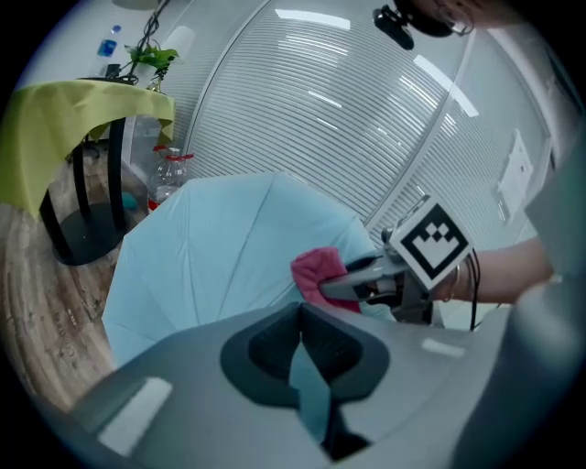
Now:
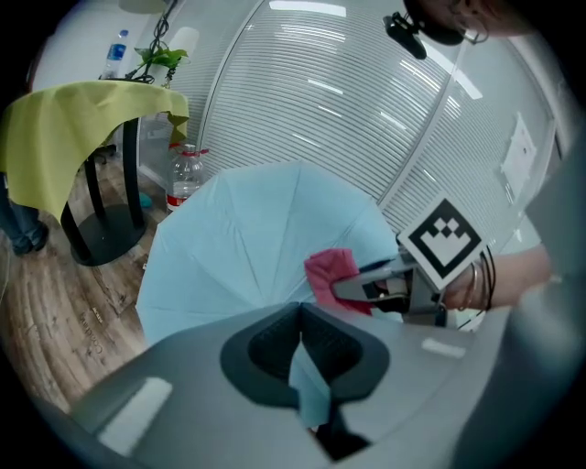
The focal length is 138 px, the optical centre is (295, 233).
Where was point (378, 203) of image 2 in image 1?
[367, 222]
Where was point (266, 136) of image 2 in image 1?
[254, 145]
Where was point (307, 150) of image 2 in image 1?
[295, 163]
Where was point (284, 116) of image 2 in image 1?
[274, 125]
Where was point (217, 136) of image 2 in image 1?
[206, 141]
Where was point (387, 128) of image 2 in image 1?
[382, 143]
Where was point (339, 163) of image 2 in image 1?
[328, 178]
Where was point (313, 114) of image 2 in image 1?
[304, 124]
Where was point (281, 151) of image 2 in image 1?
[268, 162]
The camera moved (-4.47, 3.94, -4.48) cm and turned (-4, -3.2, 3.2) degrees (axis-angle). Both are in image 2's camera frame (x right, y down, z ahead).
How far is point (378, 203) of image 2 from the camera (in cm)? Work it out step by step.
Same point in image 1: (367, 222)
Lens distortion: too large to triangulate
Estimated depth ≈ 63.9 cm
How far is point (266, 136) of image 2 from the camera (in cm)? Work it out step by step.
Same point in image 1: (254, 145)
Lens distortion: too large to triangulate
Estimated depth ≈ 63.4 cm
